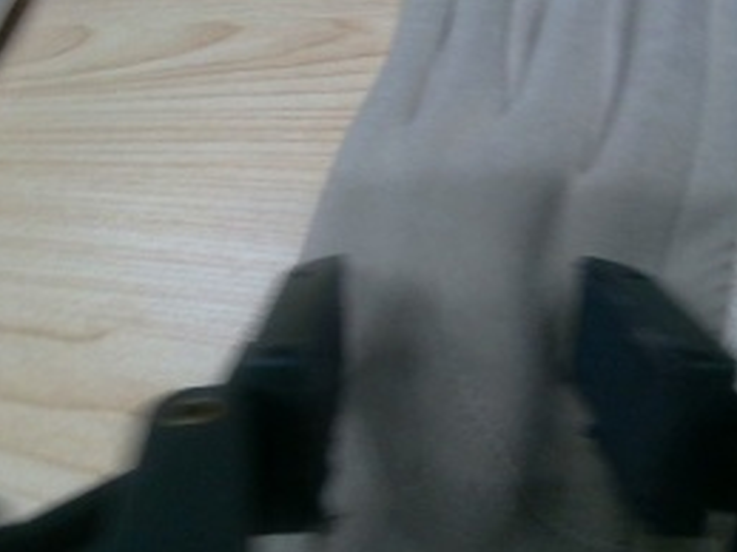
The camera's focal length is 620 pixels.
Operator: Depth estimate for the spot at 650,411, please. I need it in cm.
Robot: Roughly 6.9cm from the viewpoint.
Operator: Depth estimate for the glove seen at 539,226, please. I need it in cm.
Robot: Roughly 10.1cm from the viewpoint.
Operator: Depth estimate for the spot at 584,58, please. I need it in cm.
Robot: Roughly 12.1cm from the viewpoint.
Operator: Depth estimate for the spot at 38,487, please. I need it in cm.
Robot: Roughly 12.7cm from the viewpoint.
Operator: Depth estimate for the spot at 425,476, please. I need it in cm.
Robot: Roughly 8.7cm from the viewpoint.
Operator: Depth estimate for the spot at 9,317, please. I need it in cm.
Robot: Roughly 15.0cm from the viewpoint.
